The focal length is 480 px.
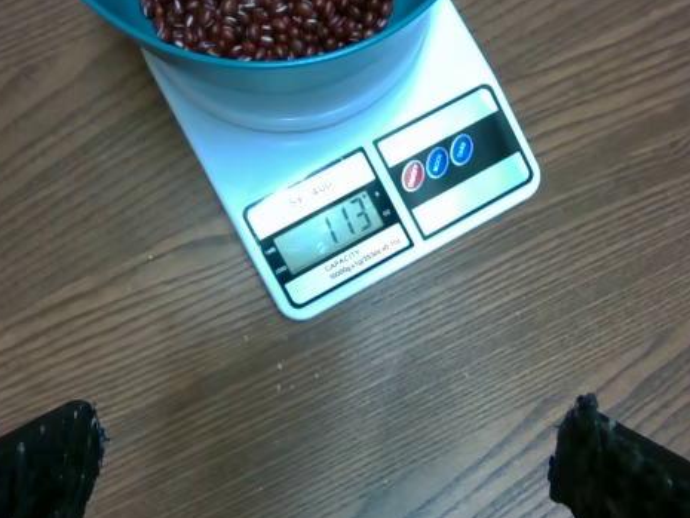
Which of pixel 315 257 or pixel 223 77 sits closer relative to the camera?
pixel 223 77

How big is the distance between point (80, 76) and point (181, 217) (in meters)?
0.094

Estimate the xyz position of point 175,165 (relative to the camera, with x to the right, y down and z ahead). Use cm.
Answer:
(-8.9, -4.9, 25.2)

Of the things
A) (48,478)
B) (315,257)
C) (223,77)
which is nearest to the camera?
(48,478)

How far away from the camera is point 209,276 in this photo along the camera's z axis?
0.248 metres

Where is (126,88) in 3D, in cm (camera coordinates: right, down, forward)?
(-11.6, -9.1, 25.3)

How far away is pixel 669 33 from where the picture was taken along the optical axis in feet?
0.912

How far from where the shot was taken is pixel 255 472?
0.793ft

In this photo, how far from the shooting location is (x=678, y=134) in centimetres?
27.3

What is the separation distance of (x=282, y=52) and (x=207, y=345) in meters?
0.145

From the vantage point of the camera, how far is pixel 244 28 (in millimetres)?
206

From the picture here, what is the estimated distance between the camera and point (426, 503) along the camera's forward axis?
24.7 cm

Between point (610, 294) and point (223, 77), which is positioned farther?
point (610, 294)

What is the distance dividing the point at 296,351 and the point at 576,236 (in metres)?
0.163

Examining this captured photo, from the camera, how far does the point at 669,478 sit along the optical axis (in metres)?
0.067

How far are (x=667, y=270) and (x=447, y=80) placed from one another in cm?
16.0

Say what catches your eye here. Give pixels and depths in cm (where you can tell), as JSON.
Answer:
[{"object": "bowl", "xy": [293, 86]}, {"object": "scale", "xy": [454, 186], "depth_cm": 24.4}]

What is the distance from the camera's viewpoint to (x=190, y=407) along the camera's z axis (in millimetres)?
242
